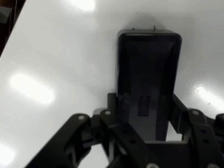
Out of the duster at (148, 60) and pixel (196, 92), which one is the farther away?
pixel (196, 92)
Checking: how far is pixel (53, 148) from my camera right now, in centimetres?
approximately 8.9 centimetres
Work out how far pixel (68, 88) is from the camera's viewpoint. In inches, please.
approximately 6.9 inches
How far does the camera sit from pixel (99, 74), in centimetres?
approximately 17.0 centimetres
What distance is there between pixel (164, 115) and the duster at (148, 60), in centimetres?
approximately 5.5 centimetres
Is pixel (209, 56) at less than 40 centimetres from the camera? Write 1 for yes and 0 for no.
1
